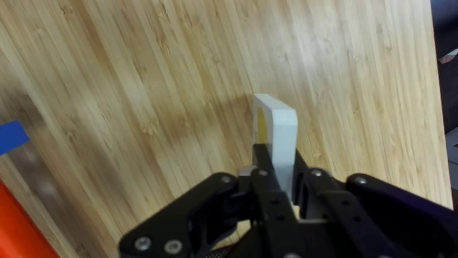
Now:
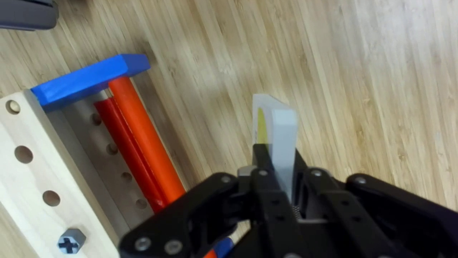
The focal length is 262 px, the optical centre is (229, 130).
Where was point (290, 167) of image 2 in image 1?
on the gripper
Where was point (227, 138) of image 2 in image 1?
hidden
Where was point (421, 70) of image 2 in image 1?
[368, 119]
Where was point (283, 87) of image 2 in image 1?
[226, 146]
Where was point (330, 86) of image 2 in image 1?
hidden
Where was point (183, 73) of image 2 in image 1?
[88, 136]
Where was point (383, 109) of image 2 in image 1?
[335, 162]
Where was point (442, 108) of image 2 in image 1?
[388, 156]
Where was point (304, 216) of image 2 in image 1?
on the gripper
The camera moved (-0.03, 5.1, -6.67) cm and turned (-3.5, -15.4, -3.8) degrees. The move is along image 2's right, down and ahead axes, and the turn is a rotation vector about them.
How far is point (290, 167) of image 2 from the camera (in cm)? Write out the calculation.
In image 1: it moves with the camera, so can't triangulate
Depth ≈ 14.5 cm
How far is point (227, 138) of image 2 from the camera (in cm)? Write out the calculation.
In image 1: hidden, so can't triangulate
Depth ≈ 32.0 cm
